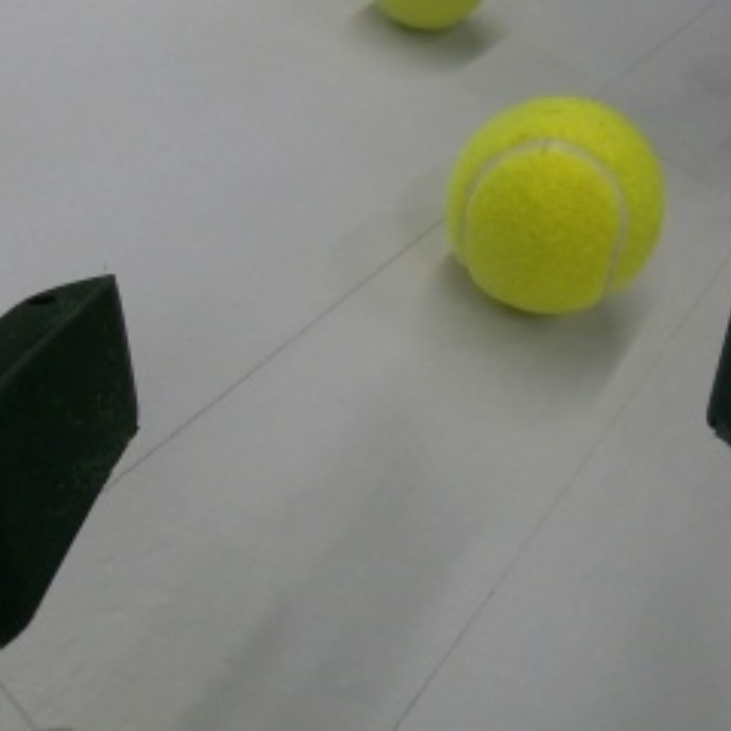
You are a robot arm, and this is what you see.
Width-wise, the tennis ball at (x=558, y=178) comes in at 6cm.
